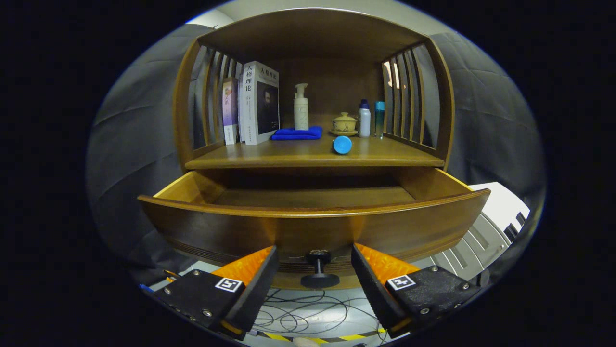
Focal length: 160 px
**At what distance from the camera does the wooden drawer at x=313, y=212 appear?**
0.119 meters

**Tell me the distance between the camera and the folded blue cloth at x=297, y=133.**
0.405 meters

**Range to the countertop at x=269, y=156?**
0.254 meters

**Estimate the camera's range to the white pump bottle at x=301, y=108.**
0.422 meters

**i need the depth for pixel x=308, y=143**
0.351 meters

